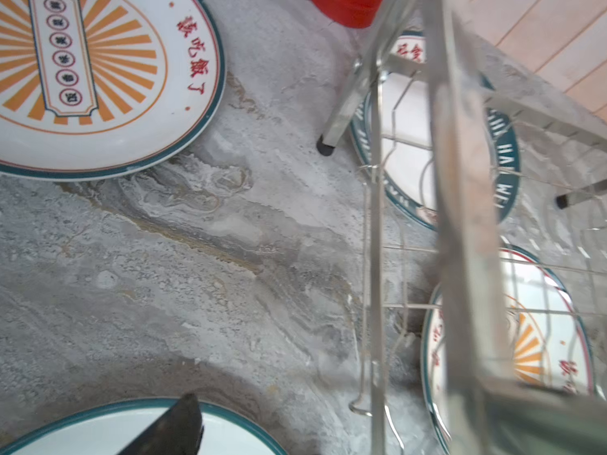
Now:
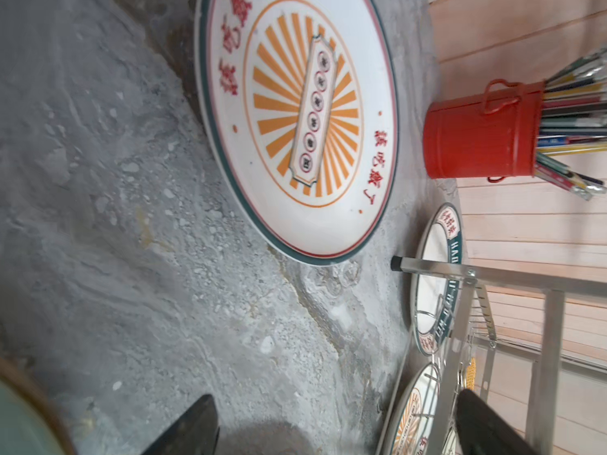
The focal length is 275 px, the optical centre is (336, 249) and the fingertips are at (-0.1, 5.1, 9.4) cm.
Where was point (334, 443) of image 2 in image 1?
[306, 379]
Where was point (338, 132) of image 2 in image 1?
[111, 52]
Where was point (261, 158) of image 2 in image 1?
out of view
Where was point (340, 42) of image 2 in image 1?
out of view
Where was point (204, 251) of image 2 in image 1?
out of view
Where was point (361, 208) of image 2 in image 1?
[187, 105]
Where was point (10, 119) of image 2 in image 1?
out of view
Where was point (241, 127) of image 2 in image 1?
out of view
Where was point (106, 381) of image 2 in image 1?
out of view
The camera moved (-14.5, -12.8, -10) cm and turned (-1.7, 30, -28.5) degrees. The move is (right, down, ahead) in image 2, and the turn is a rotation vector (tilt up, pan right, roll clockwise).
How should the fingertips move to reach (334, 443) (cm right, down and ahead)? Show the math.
In image 1: (306, 379)
Lens distortion: small
Without the rotation = (306, 379) rotated by (1.7, -30, 28.5) degrees = (60, 326)
Parallax in x = 60 − 334 = -274 px
Pixels from centre = 60 − 336 = -276 px
Depth = (focal length × move right − pixels from centre × move ahead) / parallax = (275 × (-14.5) − (-276) × (-10)) / (-274) = (-3987.5 − 2760) / (-274) = -6747.5 / (-274) = 24.6 cm
Right of the camera ≈ -0.1 cm
Down from the camera ≈ 16.2 cm
Offset = (right, down, depth) − fingertips = (-0.1, 16.2, 24.6) − (-0.1, 5.1, 9.4) = (0.0, 11.1, 15.2) cm
If I closed now, would that point be between the fingertips? no
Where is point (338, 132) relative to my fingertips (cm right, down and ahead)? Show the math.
In image 1: (111, 52)
Lens distortion: small
Without the rotation = (111, 52) rotated by (1.7, -30, 28.5) degrees = (-48, -336)
Parallax in y = -336 − 132 = -468 px
Pixels from centre = -336 − 249 = -585 px
Depth = (focal length × move down − pixels from centre × move ahead) / parallax = (275 × (-12.8) − (-585) × (-10)) / (-468) = (-3520 − 5850) / (-468) = -9370 / (-468) = 20.0 cm
Right of the camera ≈ 0.2 cm
Down from the camera ≈ -8.0 cm
Offset = (right, down, depth) − fingertips = (0.2, -8.0, 20.0) − (-0.1, 5.1, 9.4) = (0.3, -13.1, 10.6) cm
If I closed now, would that point be between the fingertips? no
